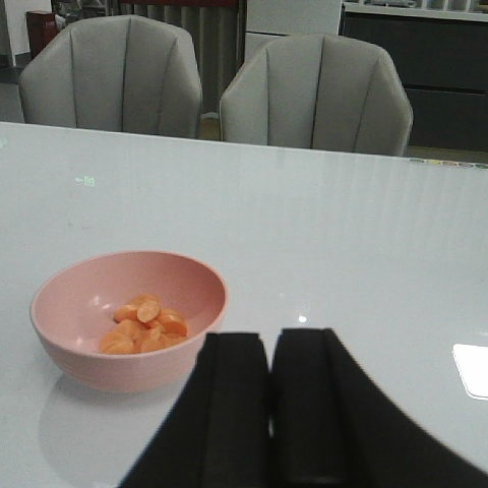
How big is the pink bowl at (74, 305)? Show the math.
Real size ≈ 12.4 cm
Edge pixels: (32, 321), (221, 321)
Apparent size = 221 - 32 = 189 px
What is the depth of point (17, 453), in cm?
30.5
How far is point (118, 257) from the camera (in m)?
0.41
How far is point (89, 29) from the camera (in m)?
1.36
